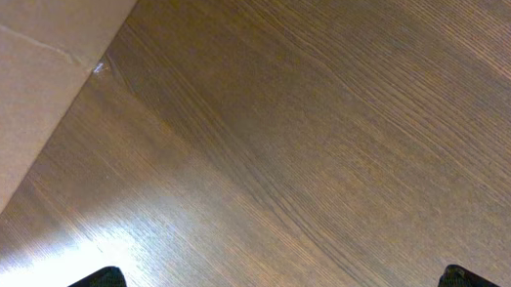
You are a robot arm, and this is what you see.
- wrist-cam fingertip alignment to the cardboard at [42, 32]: Left 28.1 centimeters, up 5.5 centimeters.
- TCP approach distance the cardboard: 32.2 centimeters.
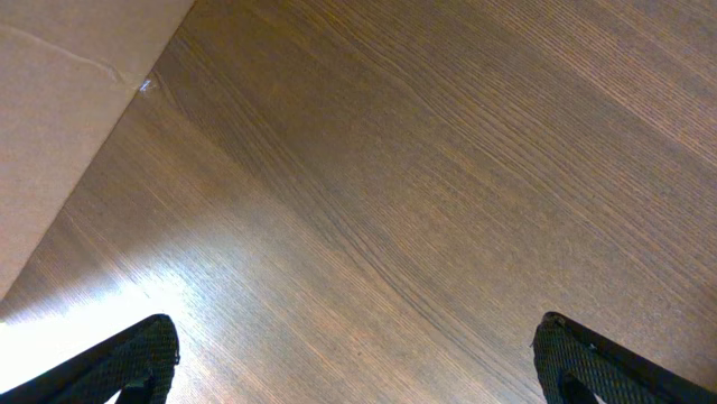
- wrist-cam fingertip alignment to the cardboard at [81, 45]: Left 28.1 centimeters, up 5.5 centimeters.
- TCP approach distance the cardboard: 32.2 centimeters.
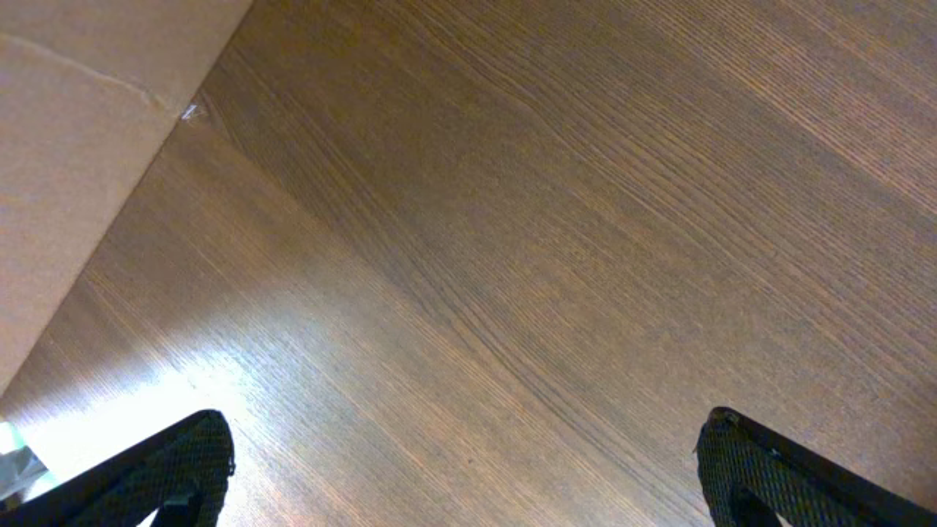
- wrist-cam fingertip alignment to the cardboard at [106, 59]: Left 28.1 centimeters, up 5.5 centimeters.
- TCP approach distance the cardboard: 32.2 centimeters.
